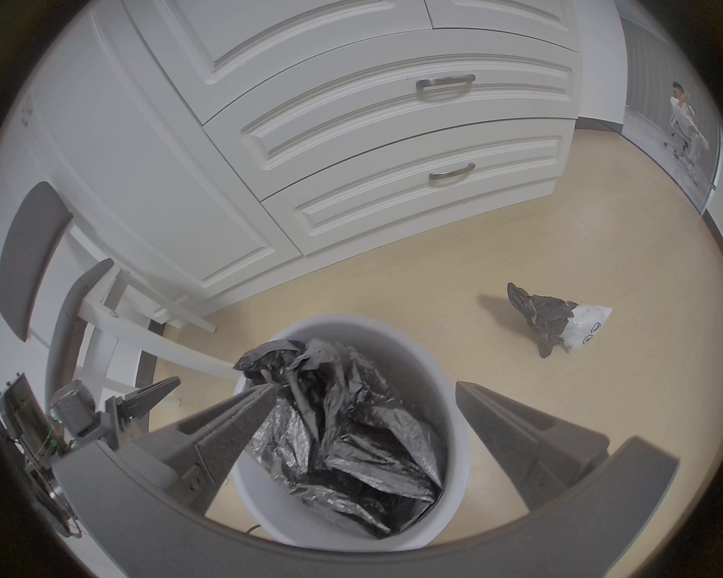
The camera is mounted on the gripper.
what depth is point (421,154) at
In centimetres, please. 32.4 centimetres, roughly.
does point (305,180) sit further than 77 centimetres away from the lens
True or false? False
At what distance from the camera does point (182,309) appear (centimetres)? Close to 49.2 centimetres.
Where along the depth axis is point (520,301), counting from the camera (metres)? Somewhere near 0.261 metres.
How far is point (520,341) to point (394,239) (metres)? Somewhere around 0.388 metres.
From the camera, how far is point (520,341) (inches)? Estimated at 12.0 inches.
